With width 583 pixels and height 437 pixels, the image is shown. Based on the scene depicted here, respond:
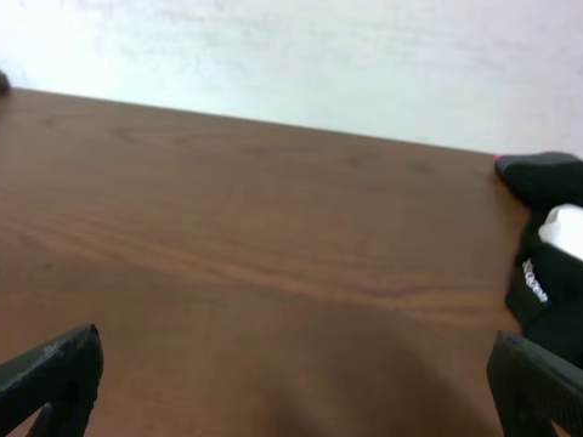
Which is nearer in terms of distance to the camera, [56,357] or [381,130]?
[56,357]

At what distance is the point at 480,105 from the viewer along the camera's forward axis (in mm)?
545

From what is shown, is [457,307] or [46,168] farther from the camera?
[46,168]

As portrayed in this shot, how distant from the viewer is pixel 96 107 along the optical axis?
618mm

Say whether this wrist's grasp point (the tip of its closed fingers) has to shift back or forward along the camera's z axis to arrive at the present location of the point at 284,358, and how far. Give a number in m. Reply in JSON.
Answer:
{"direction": "forward", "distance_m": 0.184}

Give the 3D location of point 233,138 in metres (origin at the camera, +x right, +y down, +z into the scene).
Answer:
(-0.081, -0.113, 0.560)

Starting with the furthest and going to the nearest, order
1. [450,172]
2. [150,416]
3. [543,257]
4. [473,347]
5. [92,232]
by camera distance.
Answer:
[450,172] > [92,232] > [543,257] > [473,347] > [150,416]

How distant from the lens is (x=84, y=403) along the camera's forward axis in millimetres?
89

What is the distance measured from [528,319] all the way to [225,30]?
0.50 metres

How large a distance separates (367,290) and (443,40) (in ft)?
1.20

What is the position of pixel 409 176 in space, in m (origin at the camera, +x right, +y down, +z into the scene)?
(0.153, -0.054, 0.507)

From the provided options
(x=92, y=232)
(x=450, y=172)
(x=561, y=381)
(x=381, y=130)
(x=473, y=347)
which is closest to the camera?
(x=561, y=381)

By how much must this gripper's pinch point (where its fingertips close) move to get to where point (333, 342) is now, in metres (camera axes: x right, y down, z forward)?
(0.030, 0.058, 0.197)

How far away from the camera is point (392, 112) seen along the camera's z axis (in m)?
0.57

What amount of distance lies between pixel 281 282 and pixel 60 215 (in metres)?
0.23

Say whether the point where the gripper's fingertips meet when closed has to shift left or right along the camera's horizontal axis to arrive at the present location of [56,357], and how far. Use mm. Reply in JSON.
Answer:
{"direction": "left", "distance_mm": 48}

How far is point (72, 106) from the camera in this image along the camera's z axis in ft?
2.00

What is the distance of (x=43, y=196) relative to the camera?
1.363 feet

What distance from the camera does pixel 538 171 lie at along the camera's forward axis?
0.48 meters

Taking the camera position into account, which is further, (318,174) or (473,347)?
(318,174)

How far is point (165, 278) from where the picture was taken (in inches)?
13.13

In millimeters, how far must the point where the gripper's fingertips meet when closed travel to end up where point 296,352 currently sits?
198

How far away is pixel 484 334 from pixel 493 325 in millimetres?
16

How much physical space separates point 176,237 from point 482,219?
1.087 ft

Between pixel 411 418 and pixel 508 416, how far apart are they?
0.19 metres

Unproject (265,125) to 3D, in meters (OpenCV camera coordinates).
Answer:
(-0.040, -0.142, 0.604)

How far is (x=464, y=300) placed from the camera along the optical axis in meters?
0.34
